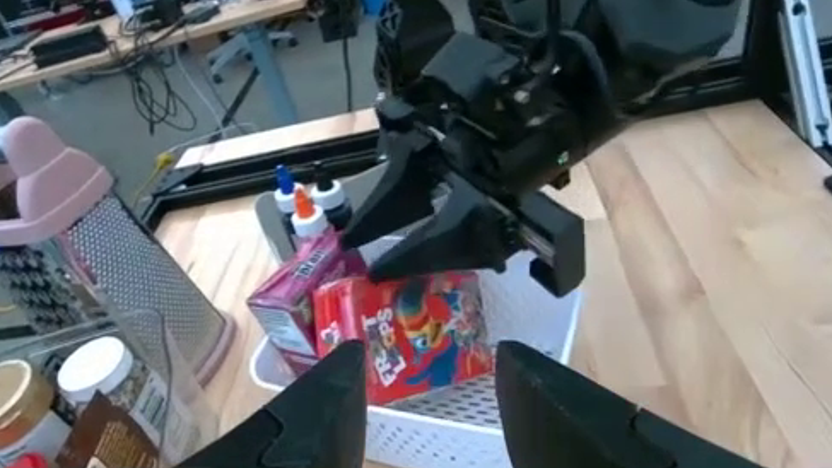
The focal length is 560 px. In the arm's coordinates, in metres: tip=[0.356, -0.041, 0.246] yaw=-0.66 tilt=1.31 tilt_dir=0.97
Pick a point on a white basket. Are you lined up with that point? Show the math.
White basket: at (431, 426)
Spot straight below the gripper: below the image
Offset right in the image: about -0.023 m
Offset up in the image: about 0.123 m
Image right, in the arm's axes = (cos(yaw), sin(yaw)) = (cos(-0.66), sin(-0.66)) = (0.790, -0.613)
Image up, in the arm's axes = (-sin(yaw), cos(yaw)) = (0.613, 0.790)
Move = offset right * image right + offset up * image up = -0.023 * (0.790, -0.613) + 0.123 * (0.613, 0.790) = (0.057, 0.111) m
New position = tip + move = (0.356, -0.041) + (0.057, 0.111) = (0.413, 0.070) m
Distance to move = sqrt(0.057^2 + 0.111^2) = 0.125 m
Lined up (within 0.02 m)? 0.125 >= 0.02, so no
